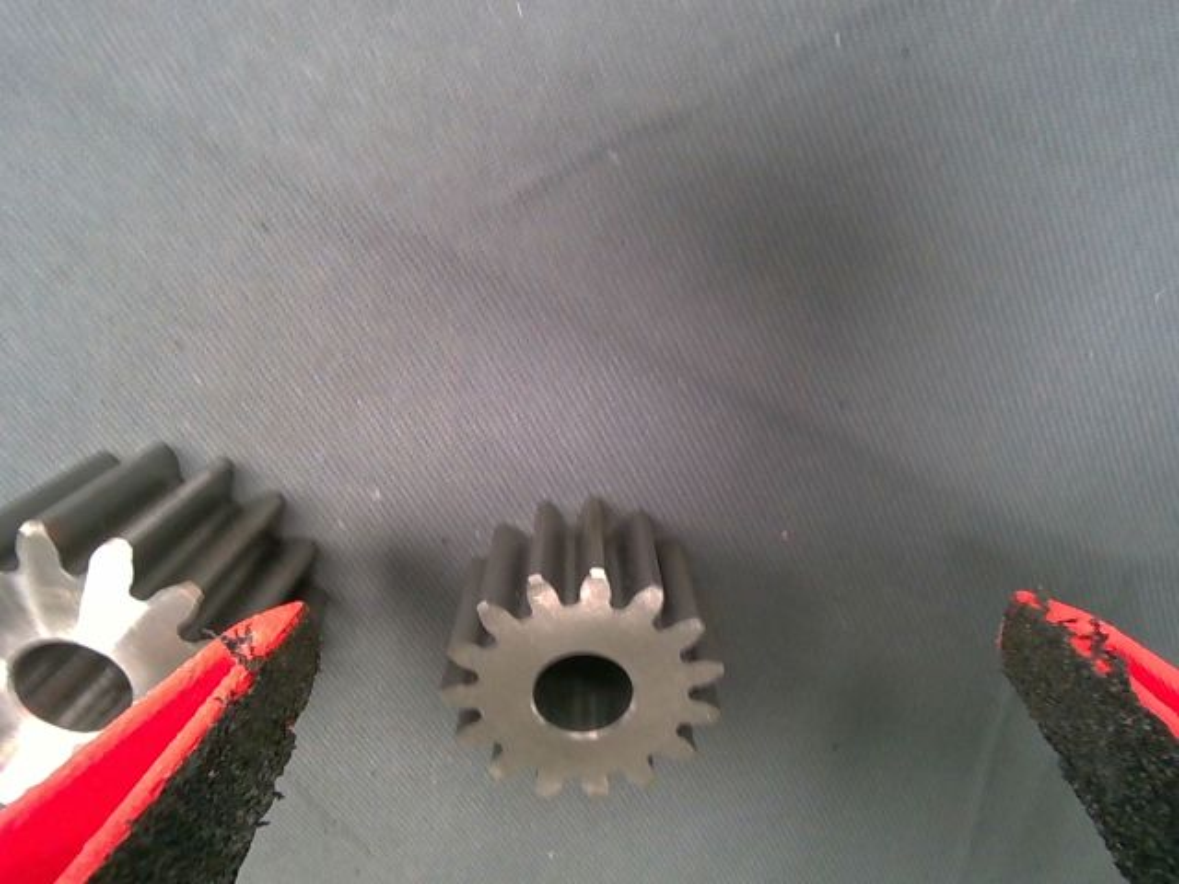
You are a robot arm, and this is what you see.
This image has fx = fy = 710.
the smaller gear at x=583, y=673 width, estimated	4 centimetres
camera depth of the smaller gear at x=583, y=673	12 centimetres
